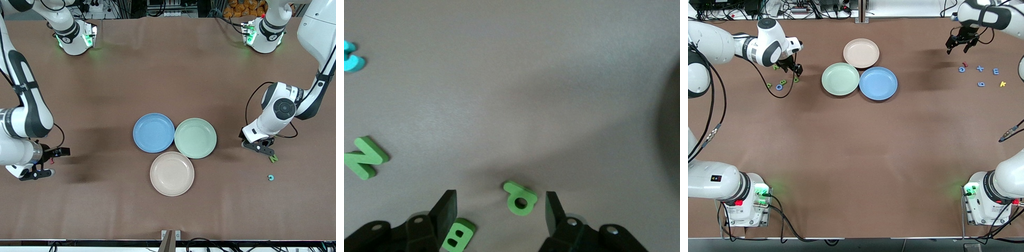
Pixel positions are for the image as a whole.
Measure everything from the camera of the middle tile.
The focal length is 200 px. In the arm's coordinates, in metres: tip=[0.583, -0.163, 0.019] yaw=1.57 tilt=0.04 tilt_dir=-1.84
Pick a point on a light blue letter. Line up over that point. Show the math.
Light blue letter: pixel (352, 57)
Going straight down, the gripper lands at: (503, 192)
Offset right in the image ≈ -0.125 m
Offset up in the image ≈ 0.125 m
Image right, in the arm's axes = (cos(yaw), sin(yaw)) = (cos(1.57), sin(1.57)) = (0.001, 1.000)
Image up, in the arm's axes = (-sin(yaw), cos(yaw)) = (-1.000, 0.001)
Move = offset right × image right + offset up × image up = -0.125 × (0.001, 1.000) + 0.125 × (-1.000, 0.001) = (-0.125, -0.125) m
New position = tip + move = (0.583, -0.163) + (-0.125, -0.125) = (0.458, -0.288) m
Length of the move = √((-0.125)² + (-0.125)²) = 0.177 m
Lined up before moving (within 0.02 m)? 0.177 ≥ 0.02, so no
